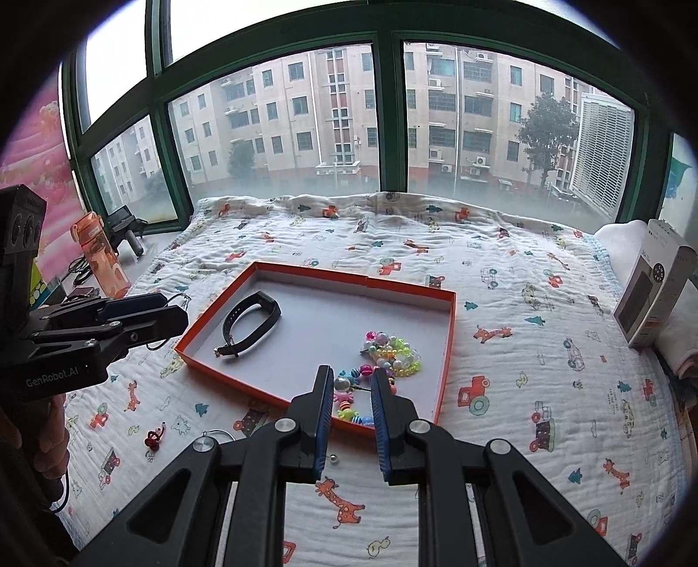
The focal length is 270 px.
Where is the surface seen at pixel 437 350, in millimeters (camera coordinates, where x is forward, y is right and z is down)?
(283, 96, 54)

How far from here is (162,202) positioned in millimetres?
688

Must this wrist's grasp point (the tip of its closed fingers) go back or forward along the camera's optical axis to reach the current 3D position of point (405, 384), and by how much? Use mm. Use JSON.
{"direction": "forward", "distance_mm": 127}

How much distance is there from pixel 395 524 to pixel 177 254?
630mm

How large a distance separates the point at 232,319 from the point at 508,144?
0.596 metres

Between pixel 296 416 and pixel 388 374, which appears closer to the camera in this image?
pixel 296 416

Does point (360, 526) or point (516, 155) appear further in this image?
point (516, 155)

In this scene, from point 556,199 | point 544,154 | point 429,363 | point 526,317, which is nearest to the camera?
point 429,363

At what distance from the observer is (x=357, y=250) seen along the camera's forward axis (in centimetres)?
44.4

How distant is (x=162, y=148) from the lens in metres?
0.516

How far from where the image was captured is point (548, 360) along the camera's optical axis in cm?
25.0

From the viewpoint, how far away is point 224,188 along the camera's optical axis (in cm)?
62.7

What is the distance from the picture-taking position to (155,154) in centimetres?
56.2

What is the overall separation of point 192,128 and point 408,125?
0.555 metres

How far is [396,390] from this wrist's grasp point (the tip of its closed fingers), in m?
0.127

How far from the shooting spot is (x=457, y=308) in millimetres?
333

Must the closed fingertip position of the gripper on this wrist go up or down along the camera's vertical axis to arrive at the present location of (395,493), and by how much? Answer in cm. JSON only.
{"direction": "down", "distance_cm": 12.0}

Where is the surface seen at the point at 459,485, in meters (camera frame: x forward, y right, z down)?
(0.053, 0.028, 0.047)

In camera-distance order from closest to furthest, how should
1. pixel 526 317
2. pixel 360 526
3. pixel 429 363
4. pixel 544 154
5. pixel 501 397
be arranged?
pixel 360 526 < pixel 501 397 < pixel 429 363 < pixel 526 317 < pixel 544 154

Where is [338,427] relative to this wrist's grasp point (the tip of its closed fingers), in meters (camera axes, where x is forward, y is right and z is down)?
(0.091, -0.012, 0.075)

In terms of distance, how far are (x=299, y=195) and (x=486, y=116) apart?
18.07 inches

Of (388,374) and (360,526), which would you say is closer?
(360,526)

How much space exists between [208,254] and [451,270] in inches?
17.88

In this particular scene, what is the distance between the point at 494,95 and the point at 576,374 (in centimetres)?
50.0

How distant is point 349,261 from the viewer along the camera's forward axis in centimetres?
42.4

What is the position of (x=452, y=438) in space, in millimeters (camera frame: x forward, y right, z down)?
(71, 31, 42)

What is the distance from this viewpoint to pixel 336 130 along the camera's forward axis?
480 mm
